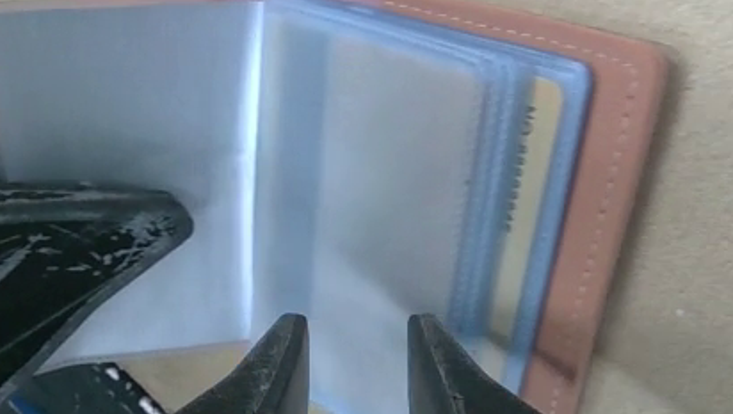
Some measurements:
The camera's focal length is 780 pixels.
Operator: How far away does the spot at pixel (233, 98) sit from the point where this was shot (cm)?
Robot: It's about 17.4 centimeters away.
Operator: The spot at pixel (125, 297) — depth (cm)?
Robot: The spot at pixel (125, 297) sits about 18.7 centimeters away.
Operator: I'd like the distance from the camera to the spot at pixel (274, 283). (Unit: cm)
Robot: Approximately 19.1 centimeters.
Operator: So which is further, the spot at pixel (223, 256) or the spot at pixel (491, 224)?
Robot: The spot at pixel (223, 256) is farther.
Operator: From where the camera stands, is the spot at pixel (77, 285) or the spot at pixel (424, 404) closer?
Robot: I'd say the spot at pixel (424, 404).
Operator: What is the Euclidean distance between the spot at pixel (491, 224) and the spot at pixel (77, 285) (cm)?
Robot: approx 9.0 centimeters
